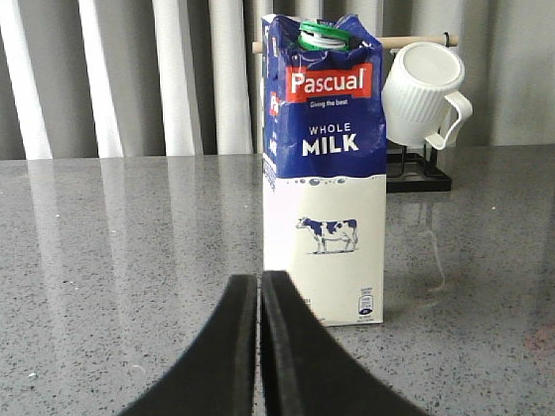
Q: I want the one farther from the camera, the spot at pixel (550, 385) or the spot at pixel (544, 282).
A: the spot at pixel (544, 282)
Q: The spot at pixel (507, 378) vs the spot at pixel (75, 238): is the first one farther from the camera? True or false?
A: false
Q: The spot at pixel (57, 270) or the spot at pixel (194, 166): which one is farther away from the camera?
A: the spot at pixel (194, 166)
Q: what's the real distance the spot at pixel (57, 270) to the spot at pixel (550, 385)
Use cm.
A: approximately 37.2 cm
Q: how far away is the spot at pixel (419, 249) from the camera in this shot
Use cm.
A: approximately 44.8 cm
